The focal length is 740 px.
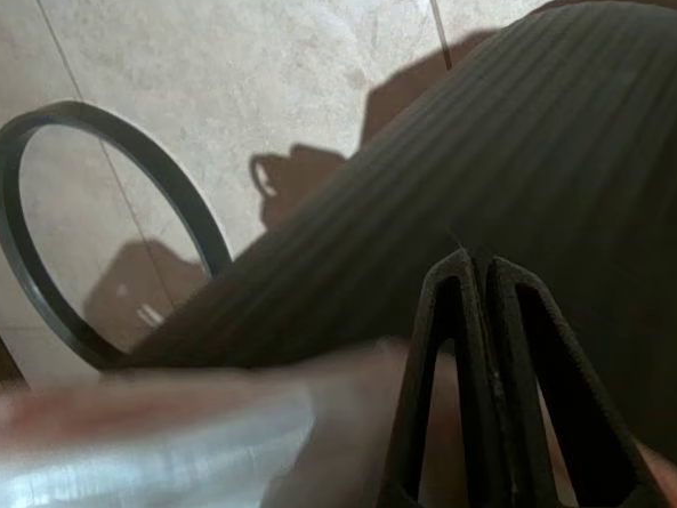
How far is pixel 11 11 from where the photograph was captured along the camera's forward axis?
58.5 centimetres

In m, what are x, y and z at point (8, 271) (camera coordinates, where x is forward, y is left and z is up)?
(0.770, 0.322, -0.019)

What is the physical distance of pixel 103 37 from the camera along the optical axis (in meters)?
0.534

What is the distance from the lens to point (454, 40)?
14.90 inches

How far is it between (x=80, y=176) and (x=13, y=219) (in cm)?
12.9

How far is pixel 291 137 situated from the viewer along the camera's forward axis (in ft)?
1.524

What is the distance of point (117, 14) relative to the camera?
515 millimetres

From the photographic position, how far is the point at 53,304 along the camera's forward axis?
2.413 feet

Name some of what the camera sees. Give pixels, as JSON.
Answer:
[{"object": "ribbed black wall", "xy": [633, 159]}]

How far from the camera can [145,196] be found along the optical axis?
58.2cm

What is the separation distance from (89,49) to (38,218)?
21.0cm

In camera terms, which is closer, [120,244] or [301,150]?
[301,150]

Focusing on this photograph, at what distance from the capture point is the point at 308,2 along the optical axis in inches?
16.36

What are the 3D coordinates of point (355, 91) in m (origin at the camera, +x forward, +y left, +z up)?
(0.422, -0.011, 0.090)

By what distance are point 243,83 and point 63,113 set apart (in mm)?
192

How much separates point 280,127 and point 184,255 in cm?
16.1
